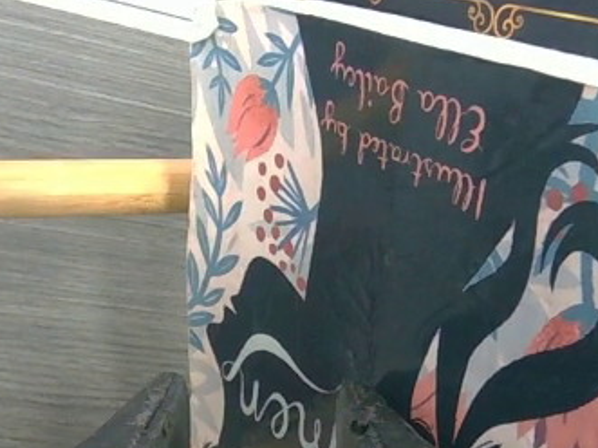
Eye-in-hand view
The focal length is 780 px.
- From the camera's point of view, is the spot at x=268, y=271 more than 10 in away?
Options: Yes | No
- No
- Estimate depth: the spot at x=103, y=35.
Options: 8 in | 15 in
- 15 in
- Given 2.8 in, is the spot at x=427, y=430 nearer the camera than that?
Options: No | Yes
- No
- Measure the straight-line distance from the spot at x=35, y=107 to the spot at x=427, y=430.
Options: 8 in | 11 in
- 11 in
- Depth to the spot at x=35, y=107, please.
Options: 24 in | 14 in
- 14 in
